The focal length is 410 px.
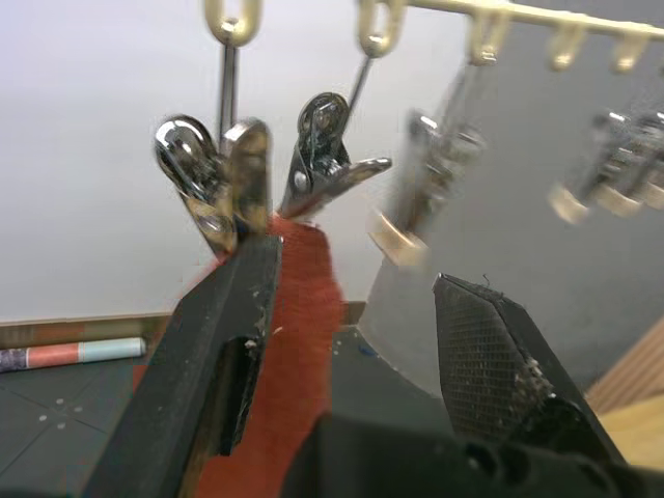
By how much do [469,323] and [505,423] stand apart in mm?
24

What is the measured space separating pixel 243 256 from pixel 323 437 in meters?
0.046

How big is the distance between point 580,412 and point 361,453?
0.039 metres

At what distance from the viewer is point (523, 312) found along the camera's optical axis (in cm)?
8.5

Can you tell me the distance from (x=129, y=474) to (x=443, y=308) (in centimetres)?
7.8

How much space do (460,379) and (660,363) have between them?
15.11 inches

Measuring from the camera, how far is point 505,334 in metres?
0.077

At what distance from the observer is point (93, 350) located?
943 mm

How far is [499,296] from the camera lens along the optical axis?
9.0 cm

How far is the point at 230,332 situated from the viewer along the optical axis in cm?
6.7

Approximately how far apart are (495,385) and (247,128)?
3.28 inches

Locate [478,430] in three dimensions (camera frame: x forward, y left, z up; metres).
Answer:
(0.076, -0.028, -0.034)

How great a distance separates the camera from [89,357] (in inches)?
37.10

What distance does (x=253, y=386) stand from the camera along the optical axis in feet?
0.230

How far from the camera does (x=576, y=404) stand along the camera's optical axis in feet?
0.214

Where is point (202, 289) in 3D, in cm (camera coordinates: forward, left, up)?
(7.8, 2.4, -0.8)

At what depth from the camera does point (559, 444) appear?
64 millimetres

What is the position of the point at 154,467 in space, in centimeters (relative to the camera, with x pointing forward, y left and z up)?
(5.1, 2.3, -2.8)
